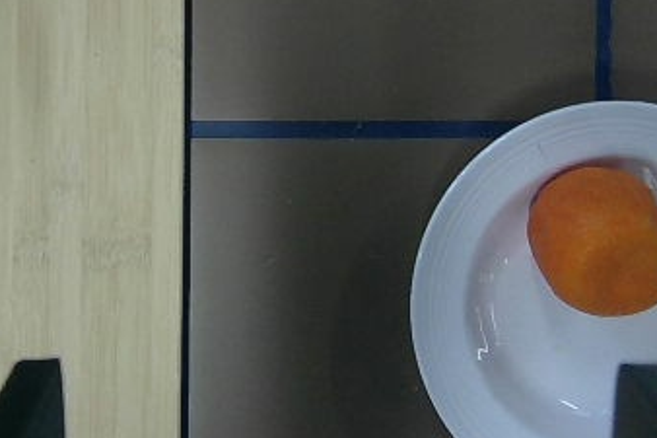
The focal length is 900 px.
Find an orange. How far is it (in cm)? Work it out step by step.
Position in the image: (605, 248)
Edges: (572, 170), (632, 312)
Apparent size = sqrt((632 - 572)^2 + (312 - 170)^2) = 154 px
Actual size: about 7.6 cm
Depth = focal length * actual size / apparent size = 900 * 7.6 / 154 = 44.4 cm
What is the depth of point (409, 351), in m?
0.52
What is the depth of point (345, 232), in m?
0.51
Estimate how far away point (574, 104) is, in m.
0.51
